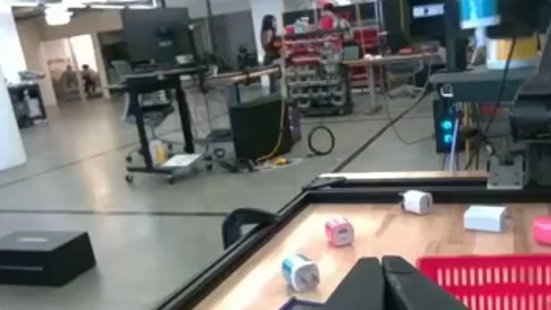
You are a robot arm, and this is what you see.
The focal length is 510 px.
From the camera's point of view, does the monitor near x=154, y=27 need to move closer or farther to get to the red basket near x=534, y=291?
=> closer
Looking at the picture, is the red basket near x=534, y=291 down or up from the monitor near x=154, y=27? Just say which.
=> down
Would the gripper, opening to 200 mm, be wide enough for the monitor near x=154, y=27? Write 1 for yes and 0 for no.
=> 0
answer left or right: which way must the red basket near x=534, y=291 move to be horizontally centred in the image?
=> left
